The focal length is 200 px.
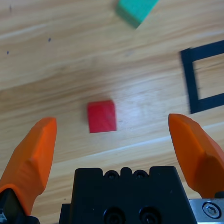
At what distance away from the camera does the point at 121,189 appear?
0.072 meters

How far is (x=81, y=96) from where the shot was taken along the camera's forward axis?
308 mm

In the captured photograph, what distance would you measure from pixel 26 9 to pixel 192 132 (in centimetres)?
29.0

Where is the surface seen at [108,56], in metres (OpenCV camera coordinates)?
(-0.005, -0.086, 0.300)

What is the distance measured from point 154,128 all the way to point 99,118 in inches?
4.11

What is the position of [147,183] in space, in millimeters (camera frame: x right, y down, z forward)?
(13, 27, 74)

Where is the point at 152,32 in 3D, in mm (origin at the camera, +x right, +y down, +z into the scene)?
(62, -121, 300)

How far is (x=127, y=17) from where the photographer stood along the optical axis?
0.274m

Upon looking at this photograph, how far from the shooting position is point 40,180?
9.9 cm

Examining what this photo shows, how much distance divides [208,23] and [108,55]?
16.2 centimetres

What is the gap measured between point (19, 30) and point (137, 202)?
30.3 cm

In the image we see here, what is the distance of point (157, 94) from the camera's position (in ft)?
1.041

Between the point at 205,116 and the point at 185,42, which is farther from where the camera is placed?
the point at 205,116

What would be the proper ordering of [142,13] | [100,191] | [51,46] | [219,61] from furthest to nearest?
[219,61] → [51,46] → [142,13] → [100,191]

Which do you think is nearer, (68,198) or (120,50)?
(120,50)

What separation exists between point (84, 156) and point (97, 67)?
0.486 feet

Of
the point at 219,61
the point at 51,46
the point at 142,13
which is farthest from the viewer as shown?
the point at 219,61

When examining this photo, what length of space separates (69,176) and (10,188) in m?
0.267

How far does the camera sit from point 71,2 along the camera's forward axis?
0.282m

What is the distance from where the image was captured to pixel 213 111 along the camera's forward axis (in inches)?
13.01

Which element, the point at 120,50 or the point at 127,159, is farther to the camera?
the point at 127,159

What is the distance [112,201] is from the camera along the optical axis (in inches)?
2.66

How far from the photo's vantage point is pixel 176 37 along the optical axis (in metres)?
0.304
